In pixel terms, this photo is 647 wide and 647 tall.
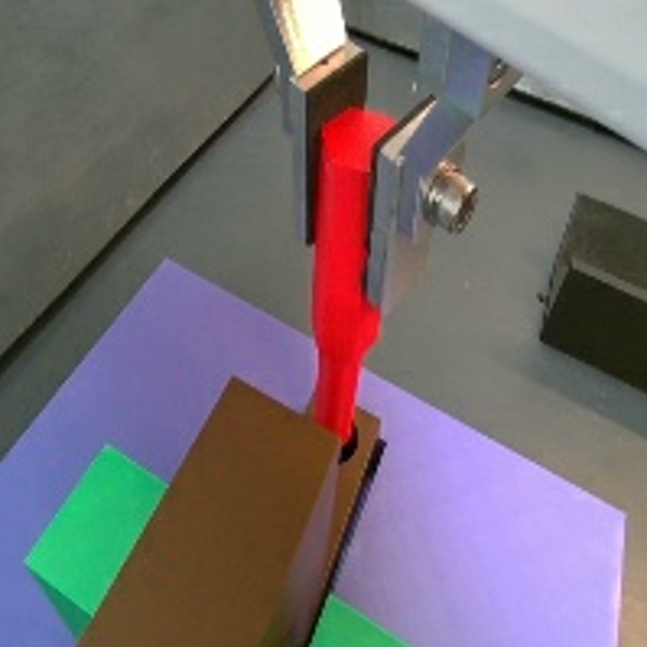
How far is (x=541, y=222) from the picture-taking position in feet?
1.287

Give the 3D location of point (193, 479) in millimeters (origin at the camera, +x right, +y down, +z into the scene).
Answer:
(-28, 25, 110)

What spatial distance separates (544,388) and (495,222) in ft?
0.393

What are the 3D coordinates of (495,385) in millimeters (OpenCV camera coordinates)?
(103, 28, 304)

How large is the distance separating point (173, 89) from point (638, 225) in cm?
33.9

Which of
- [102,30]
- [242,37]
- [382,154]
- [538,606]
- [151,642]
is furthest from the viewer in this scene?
[242,37]

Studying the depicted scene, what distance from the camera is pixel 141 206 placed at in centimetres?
36.6

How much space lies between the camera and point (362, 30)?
53.1cm

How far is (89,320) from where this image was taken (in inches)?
12.11

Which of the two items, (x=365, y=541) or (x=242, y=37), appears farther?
(x=242, y=37)

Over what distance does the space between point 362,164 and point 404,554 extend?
0.113m

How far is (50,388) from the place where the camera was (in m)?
0.280

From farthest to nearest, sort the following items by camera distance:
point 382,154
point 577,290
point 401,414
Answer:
point 577,290 → point 401,414 → point 382,154

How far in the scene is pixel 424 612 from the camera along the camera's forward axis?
0.579ft

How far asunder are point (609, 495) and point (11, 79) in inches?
15.10

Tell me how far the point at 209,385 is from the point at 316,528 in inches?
4.45

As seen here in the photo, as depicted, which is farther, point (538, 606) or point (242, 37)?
point (242, 37)

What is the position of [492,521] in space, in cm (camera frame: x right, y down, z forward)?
(6.6, 5.8, 19.7)

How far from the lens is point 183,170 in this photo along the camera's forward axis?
15.49 inches

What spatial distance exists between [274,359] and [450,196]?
5.24 inches

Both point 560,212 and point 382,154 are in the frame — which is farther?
point 560,212

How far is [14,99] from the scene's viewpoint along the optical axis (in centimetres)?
30.2

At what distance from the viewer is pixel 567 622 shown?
178 millimetres
